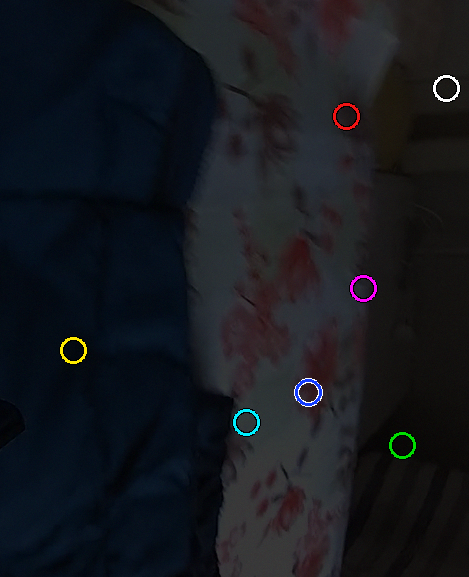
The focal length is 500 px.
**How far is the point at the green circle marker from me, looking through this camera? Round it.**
118 cm

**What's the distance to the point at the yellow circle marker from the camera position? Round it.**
15 cm

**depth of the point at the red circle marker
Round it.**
40 cm

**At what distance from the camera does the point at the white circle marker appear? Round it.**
96 cm

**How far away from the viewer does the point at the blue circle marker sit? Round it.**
38 cm

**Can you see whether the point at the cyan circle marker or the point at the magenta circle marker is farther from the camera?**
the point at the magenta circle marker

